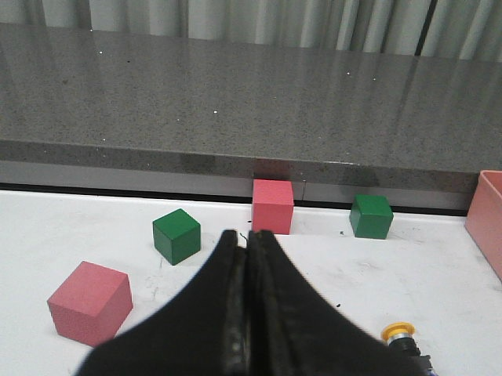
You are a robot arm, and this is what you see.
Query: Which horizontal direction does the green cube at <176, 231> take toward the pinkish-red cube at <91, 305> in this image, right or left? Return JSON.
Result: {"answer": "left"}
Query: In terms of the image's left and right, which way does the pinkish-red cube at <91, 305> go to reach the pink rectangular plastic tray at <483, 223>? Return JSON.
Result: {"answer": "right"}
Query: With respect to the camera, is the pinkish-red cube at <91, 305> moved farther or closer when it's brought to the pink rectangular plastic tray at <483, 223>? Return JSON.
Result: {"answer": "farther"}
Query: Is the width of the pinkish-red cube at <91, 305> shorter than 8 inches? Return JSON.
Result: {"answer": true}
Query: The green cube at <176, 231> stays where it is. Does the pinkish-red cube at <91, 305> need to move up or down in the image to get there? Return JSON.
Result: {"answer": "up"}
